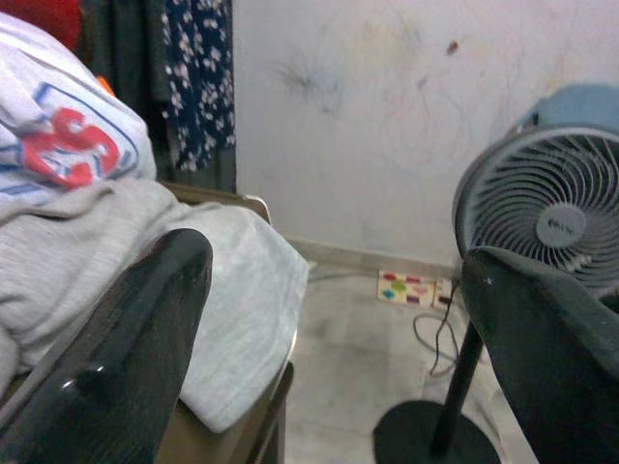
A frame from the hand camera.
Which of the surface at 399,415 and the surface at 493,160 is at the front, depth-wise? -> surface at 493,160
Which of the surface at 273,370 and the surface at 579,400 is at the front, depth-wise? -> surface at 579,400
Which of the surface at 199,127 and the surface at 251,282 is at the front, depth-wise? -> surface at 251,282
How far is the surface at 143,238 from me, looking through this camera (millimeters)? -> 288
How far do you reckon the surface at 143,238 is from the surface at 579,400 (millimeters)? -> 282
